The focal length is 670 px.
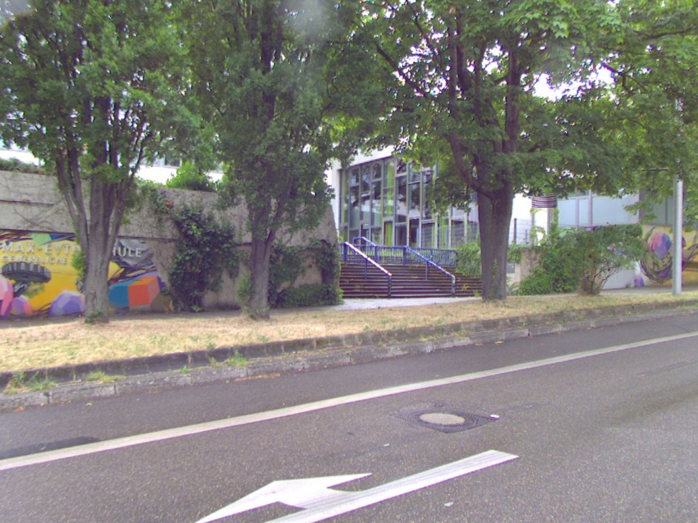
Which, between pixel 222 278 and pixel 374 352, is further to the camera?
pixel 222 278

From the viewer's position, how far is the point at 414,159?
1020 inches

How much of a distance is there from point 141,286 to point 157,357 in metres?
11.2

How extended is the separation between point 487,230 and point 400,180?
37033 mm

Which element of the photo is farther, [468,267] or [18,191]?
[468,267]

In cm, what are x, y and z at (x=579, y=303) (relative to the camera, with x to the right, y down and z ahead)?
(562, 100, 1710)

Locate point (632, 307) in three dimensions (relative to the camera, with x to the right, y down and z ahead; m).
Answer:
(7.30, 1.15, 18.16)

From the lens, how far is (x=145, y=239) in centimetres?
1914

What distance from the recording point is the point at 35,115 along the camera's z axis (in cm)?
1178

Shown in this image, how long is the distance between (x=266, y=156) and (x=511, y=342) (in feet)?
17.8

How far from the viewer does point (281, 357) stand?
31.0 feet

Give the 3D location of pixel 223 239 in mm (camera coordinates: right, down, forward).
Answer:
(-3941, -671, 20552)

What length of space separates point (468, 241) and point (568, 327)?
63.1 feet

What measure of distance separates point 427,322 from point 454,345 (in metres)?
0.91

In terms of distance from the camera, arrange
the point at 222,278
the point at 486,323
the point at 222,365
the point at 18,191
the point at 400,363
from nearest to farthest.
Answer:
the point at 222,365 → the point at 400,363 → the point at 486,323 → the point at 18,191 → the point at 222,278

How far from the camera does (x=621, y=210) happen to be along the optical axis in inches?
1427

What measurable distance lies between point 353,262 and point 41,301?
1547 cm

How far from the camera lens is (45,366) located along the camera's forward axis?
730 centimetres

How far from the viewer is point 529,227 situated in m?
38.2

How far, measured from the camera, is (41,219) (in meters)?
17.4

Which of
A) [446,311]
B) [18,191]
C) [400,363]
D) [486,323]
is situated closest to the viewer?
[400,363]

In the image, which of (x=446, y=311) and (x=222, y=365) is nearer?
(x=222, y=365)

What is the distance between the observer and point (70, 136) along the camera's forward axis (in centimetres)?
1215
